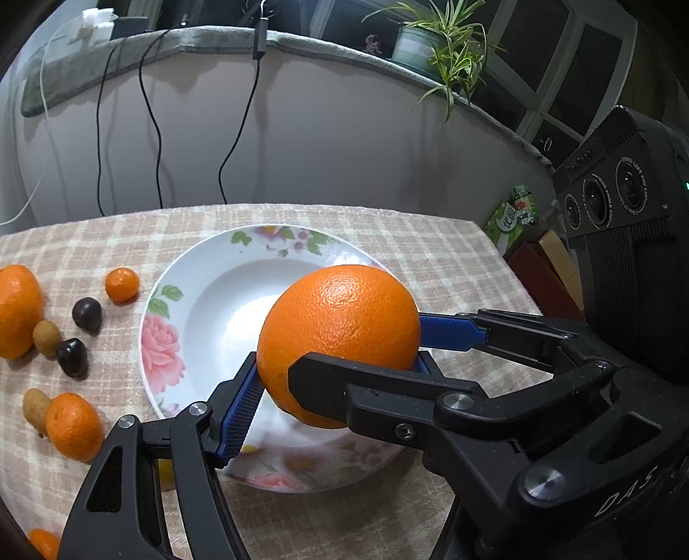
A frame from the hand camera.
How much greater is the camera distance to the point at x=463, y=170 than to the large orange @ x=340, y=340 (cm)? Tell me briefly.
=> Close to 46.3 centimetres.
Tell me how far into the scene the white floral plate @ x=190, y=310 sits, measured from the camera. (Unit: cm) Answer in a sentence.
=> Its depth is about 14.5 centimetres.
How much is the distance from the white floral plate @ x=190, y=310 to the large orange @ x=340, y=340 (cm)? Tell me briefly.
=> Somewhere around 11.0 centimetres.
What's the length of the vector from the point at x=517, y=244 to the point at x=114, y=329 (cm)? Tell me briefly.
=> About 89.1 centimetres apart.
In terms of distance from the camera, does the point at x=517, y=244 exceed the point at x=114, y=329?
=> yep
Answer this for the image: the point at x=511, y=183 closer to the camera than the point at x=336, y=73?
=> nope
